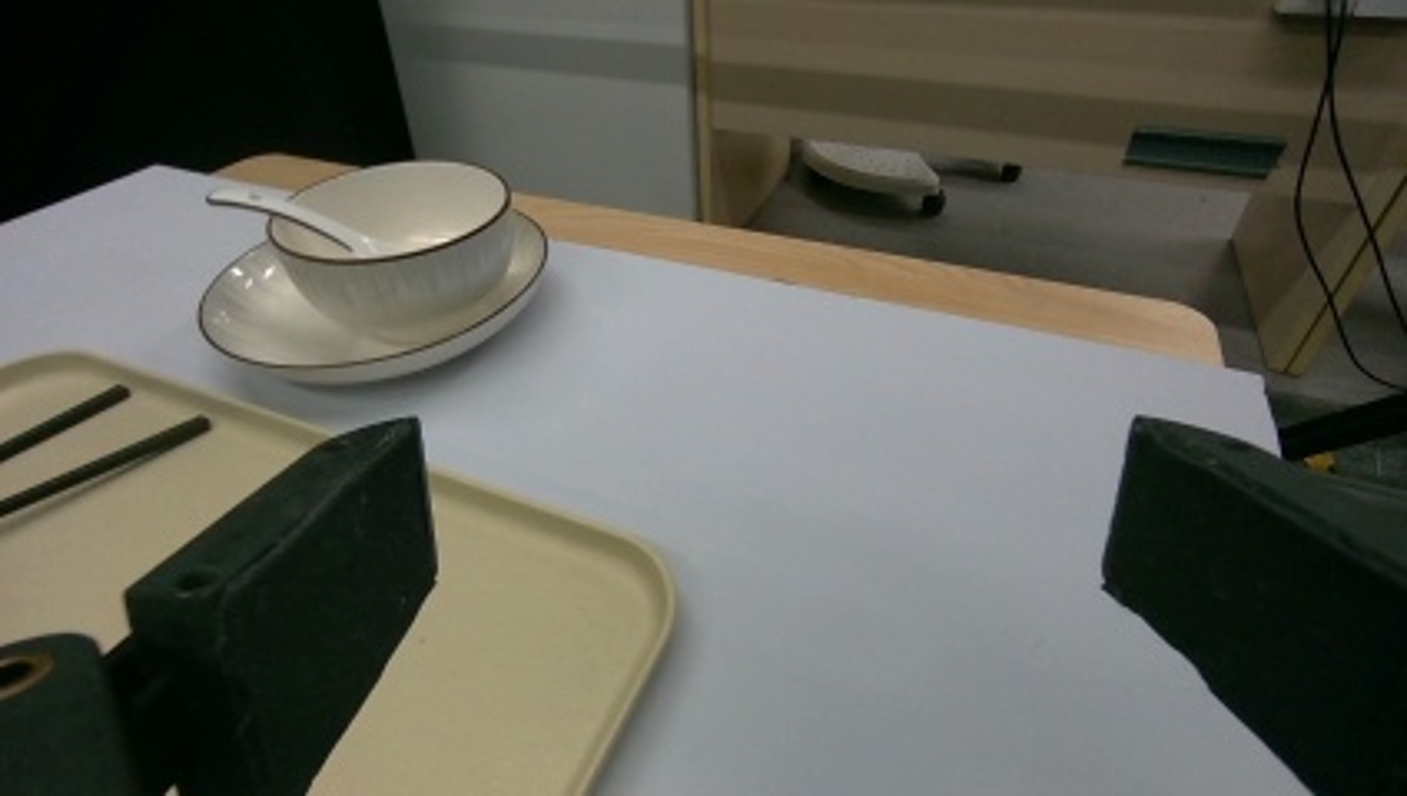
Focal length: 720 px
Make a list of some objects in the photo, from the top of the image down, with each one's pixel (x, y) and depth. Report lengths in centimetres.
1. white spoon: [306, 217]; 34.9 cm
2. white bowl: [446, 233]; 39.7 cm
3. white plate: [250, 313]; 39.1 cm
4. black chopstick: [117, 393]; 34.8 cm
5. black chopstick: [197, 426]; 32.4 cm
6. beige tray: [539, 635]; 24.5 cm

